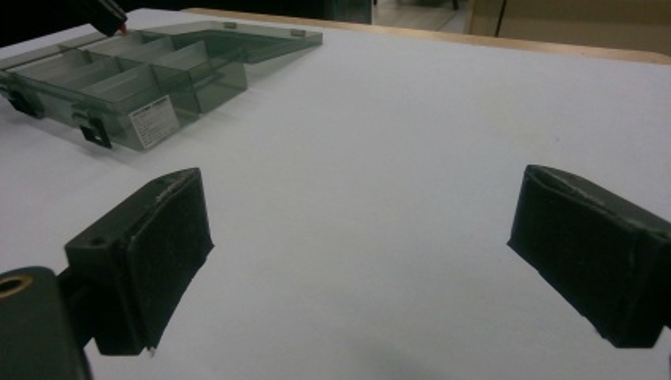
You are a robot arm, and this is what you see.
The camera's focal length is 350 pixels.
camera depth of the box near column 151, row 75:
0.29 m.
the box near column 151, row 75 ↔ the spot at pixel column 174, row 209 distance:
0.27 m.
the spot at pixel column 26, row 228 z distance from camera:
0.21 m.
the spot at pixel column 296, row 149 camera range:
0.26 m.
the spot at pixel column 496, row 119 z distance from camera:
0.27 m.
the spot at pixel column 341, row 317 depth beyond the spot at pixel column 174, row 209:
0.07 m.
